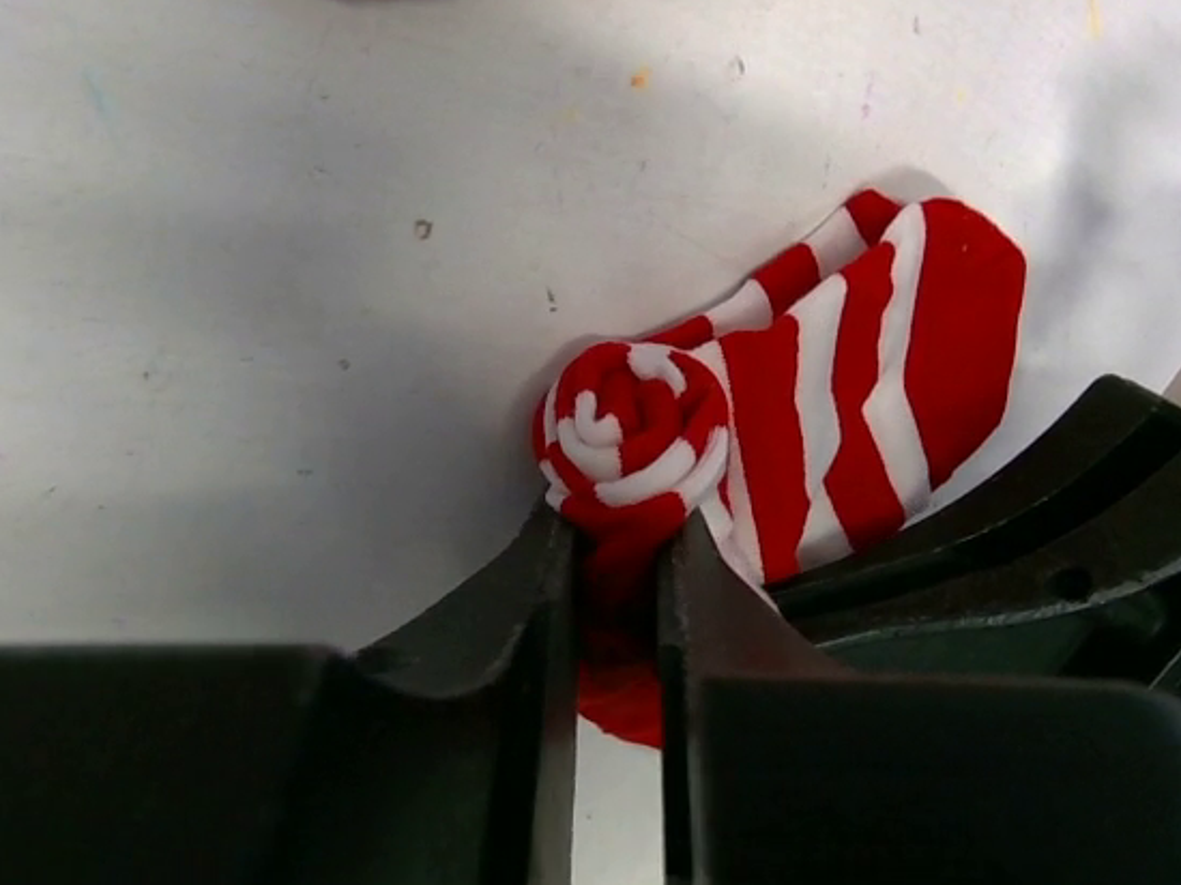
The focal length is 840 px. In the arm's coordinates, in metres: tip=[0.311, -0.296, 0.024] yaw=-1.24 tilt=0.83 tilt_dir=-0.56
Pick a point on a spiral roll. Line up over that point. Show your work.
Spiral roll: at (634, 434)
Going straight down, the gripper lands at: (583, 478)
Error right in the image ≈ -0.006 m, after correcting for the viewing angle (in raw pixels, the point is right of the landing spot)
Error up in the image ≈ 0.019 m
Image right, in the arm's axes = (cos(yaw), sin(yaw)) = (cos(-1.24), sin(-1.24)) = (0.325, -0.946)
Image up, in the arm's axes = (-sin(yaw), cos(yaw)) = (0.946, 0.325)
Move = error right * image right + error up * image up = -0.006 * (0.325, -0.946) + 0.019 * (0.946, 0.325) = (0.016, 0.012) m
New position = tip + move = (0.311, -0.296) + (0.016, 0.012) = (0.327, -0.284) m
Length of the move = sqrt(0.016^2 + 0.012^2) = 0.02000 m
Lined up before the move (within 0.02 m)? 0.02000 >= 0.02, so no
